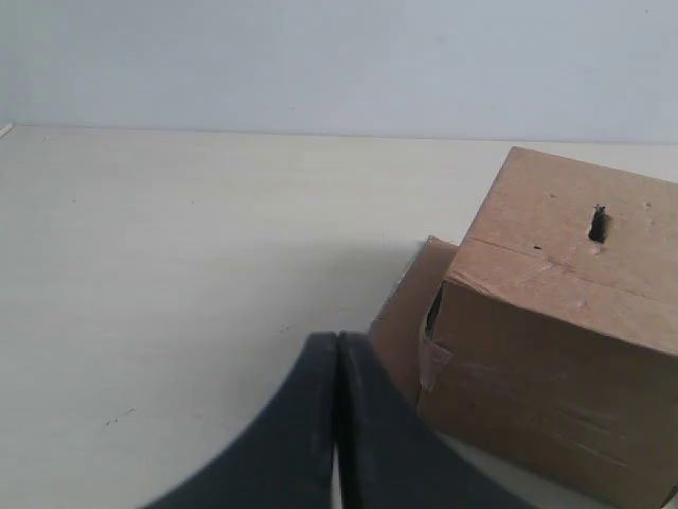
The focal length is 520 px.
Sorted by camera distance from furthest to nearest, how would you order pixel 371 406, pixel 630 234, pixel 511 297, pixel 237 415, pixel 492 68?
pixel 492 68 → pixel 237 415 → pixel 630 234 → pixel 511 297 → pixel 371 406

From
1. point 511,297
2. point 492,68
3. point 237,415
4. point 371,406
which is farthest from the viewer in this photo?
point 492,68

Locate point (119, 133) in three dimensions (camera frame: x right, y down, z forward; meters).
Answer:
(-0.250, -0.112, 0.604)

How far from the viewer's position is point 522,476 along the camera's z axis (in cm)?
27.7

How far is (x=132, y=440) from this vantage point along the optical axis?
287 mm

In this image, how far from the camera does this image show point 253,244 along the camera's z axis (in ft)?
1.43

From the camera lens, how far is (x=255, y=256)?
42.5 cm

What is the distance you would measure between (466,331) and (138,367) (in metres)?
0.21

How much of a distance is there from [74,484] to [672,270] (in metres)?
0.30

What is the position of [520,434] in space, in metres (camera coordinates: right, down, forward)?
(0.092, 0.102, 0.264)

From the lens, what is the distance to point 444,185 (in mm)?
537

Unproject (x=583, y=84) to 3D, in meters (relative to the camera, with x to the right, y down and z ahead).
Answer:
(0.275, -0.164, 0.589)

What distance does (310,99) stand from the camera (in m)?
0.59

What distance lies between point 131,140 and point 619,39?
539 mm

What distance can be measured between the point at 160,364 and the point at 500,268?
218mm

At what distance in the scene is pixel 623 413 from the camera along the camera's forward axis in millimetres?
225

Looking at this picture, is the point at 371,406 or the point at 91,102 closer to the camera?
the point at 371,406

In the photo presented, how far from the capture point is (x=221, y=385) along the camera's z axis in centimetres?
31.9

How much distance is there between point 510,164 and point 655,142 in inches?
17.50

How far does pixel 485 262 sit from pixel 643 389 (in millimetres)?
80

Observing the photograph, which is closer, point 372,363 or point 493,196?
point 372,363

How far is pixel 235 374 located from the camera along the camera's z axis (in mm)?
326

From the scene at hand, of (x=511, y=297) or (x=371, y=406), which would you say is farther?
(x=511, y=297)
